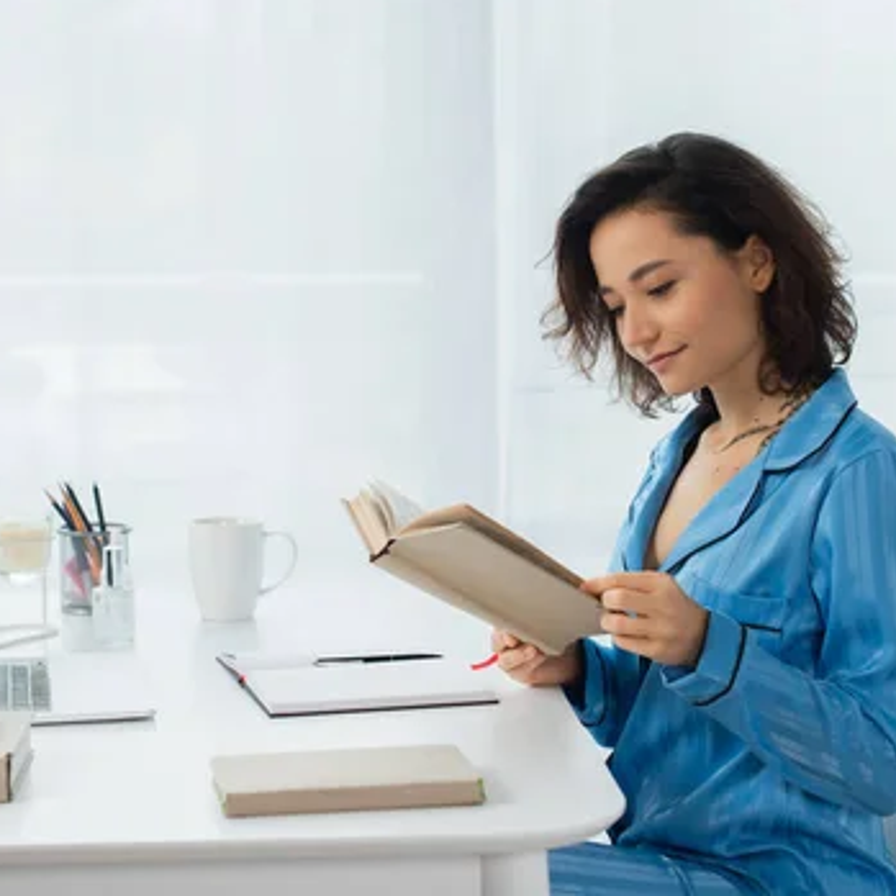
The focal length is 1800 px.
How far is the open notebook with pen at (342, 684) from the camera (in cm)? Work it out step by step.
Edges: (240, 686), (497, 683)
Real size parallel to the image plane ≈ 22.8 cm
Size in the image = √((497 - 240)² + (686 - 683)²) = 257 px
Depth = focal length × real size / size in the image = 1800 × 22.8 / 257 = 159.7 cm
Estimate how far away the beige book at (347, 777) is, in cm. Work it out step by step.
Edges: (214, 787), (479, 773)
Real size parallel to the image plane ≈ 18.0 cm
Size in the image = √((479 - 214)² + (787 - 773)²) = 265 px
Depth = focal length × real size / size in the image = 1800 × 18.0 / 265 = 122.3 cm
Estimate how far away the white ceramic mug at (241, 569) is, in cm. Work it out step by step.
Edges: (189, 560), (297, 560)
Real size parallel to the image plane ≈ 12.0 cm
Size in the image = 297 - 189 = 108 px
Depth = focal length × real size / size in the image = 1800 × 12.0 / 108 = 200.0 cm
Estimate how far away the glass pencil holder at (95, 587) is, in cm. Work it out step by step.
Edges: (92, 530), (100, 650)
Real size parallel to the image plane ≈ 12.4 cm
Size in the image = √((100 - 92)² + (650 - 530)²) = 120 px
Depth = focal length × real size / size in the image = 1800 × 12.4 / 120 = 186.0 cm
